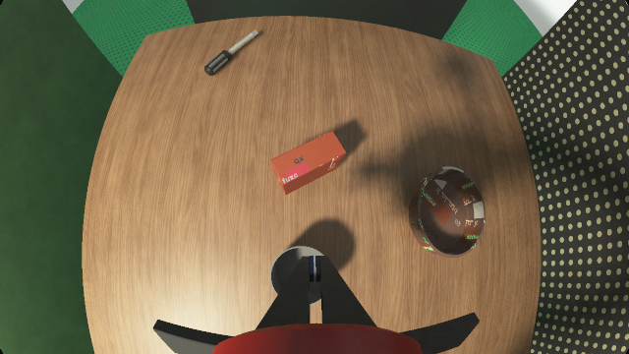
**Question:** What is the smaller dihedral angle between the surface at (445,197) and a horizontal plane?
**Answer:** approx. 0 degrees

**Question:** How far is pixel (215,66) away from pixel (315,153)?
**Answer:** approx. 198 millimetres

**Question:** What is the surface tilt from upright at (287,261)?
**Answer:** approx. 90 degrees

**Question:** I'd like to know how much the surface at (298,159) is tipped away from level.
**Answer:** approx. 0 degrees

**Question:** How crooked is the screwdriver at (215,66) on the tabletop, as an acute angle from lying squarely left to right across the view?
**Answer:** approx. 55 degrees

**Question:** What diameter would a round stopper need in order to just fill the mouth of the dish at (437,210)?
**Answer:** approx. 96 millimetres

